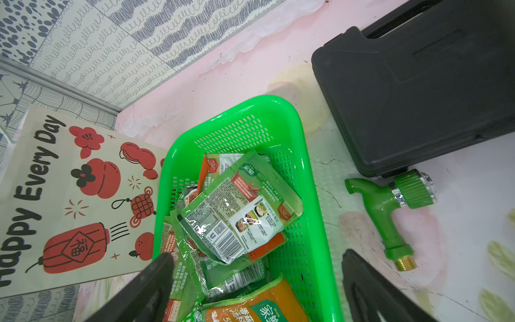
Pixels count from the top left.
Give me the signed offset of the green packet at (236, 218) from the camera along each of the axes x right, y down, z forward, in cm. [-2.7, 8.5, 27.0]
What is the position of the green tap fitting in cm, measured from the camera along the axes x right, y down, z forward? [17.0, 3.4, 19.6]
